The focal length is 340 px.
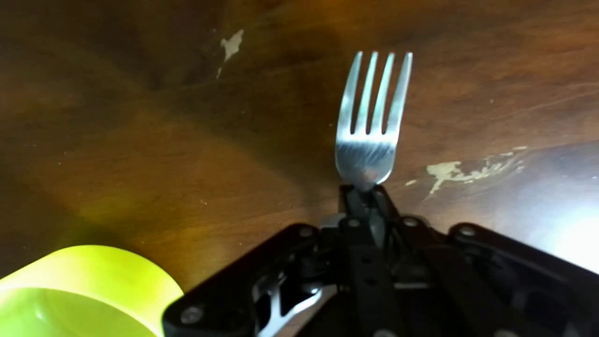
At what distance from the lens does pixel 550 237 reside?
0.188 meters

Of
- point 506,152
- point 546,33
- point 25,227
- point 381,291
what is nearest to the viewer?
point 381,291

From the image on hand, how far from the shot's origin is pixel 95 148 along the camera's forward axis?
17.2 centimetres

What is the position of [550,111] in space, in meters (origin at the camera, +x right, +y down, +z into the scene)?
(0.115, -0.028, 0.159)

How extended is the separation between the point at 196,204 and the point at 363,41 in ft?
0.384

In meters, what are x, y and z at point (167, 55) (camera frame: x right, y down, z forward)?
(-0.060, -0.051, 0.152)

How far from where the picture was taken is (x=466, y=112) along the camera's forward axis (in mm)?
160

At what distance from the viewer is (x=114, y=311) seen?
0.700 feet

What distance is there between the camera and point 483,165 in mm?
171

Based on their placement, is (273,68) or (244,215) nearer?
(273,68)

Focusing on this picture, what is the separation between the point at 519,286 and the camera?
105 mm

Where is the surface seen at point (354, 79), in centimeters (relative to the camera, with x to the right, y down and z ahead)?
(2.3, -4.0, 15.0)

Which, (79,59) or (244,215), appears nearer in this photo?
(79,59)

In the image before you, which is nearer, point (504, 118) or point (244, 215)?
point (504, 118)

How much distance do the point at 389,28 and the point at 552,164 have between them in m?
0.107

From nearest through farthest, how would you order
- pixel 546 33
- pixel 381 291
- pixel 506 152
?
1. pixel 381 291
2. pixel 546 33
3. pixel 506 152

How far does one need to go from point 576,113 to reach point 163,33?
0.190 meters

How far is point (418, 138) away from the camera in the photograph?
166mm

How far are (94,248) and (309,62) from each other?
151 mm

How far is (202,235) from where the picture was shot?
0.632ft

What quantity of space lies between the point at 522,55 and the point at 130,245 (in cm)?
22.0

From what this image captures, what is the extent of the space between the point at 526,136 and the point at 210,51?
0.501 feet

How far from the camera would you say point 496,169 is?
0.172m
